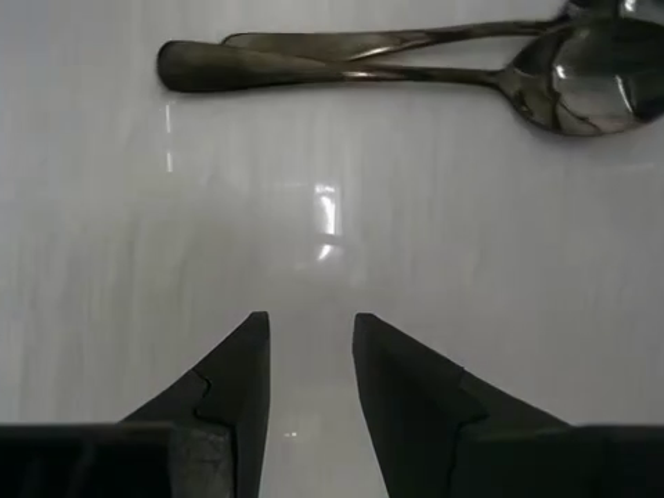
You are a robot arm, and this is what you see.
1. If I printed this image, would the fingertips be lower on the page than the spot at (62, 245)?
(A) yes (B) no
(A)
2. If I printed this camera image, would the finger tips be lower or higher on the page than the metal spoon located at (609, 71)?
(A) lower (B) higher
(A)
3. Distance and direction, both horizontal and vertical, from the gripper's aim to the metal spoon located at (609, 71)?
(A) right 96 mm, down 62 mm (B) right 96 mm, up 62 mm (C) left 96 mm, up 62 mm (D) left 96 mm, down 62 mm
(B)
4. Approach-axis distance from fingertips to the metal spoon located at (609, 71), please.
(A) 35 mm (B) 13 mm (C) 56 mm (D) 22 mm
(C)
